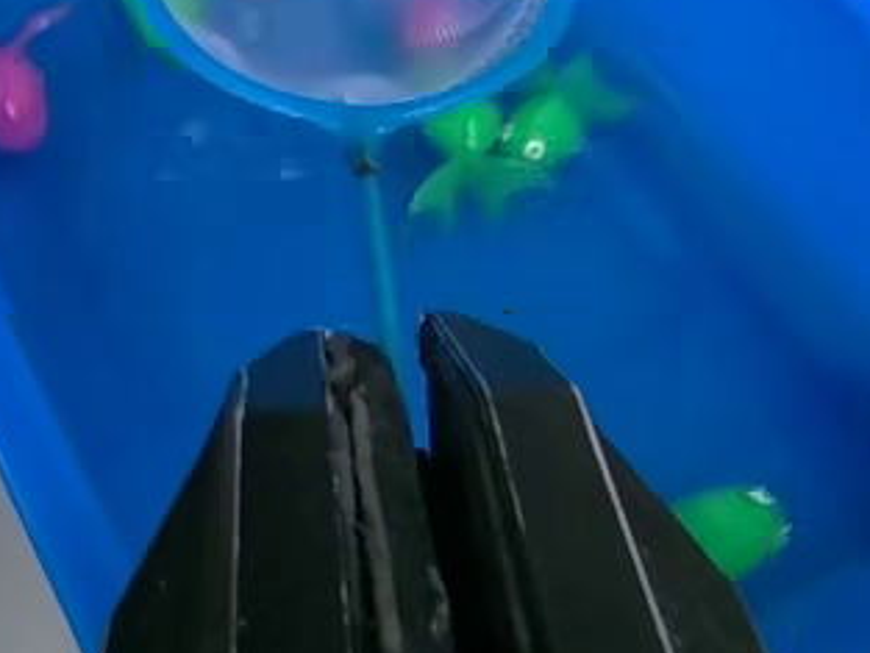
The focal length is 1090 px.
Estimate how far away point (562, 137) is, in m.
0.242
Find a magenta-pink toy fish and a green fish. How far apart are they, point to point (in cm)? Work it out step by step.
Magenta-pink toy fish: pixel (1, 95), depth ≈ 21.8 cm
Green fish: pixel (735, 526), depth ≈ 19.8 cm
Difference across the image ≈ 16.2 cm
Depth difference = 21.8 - 19.8 = 2.0 cm
Total distance = √(difference across the image² + depth difference²) = √(16.2² + 2.0²) = 16.3 cm
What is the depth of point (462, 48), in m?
0.180
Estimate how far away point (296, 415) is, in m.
0.074
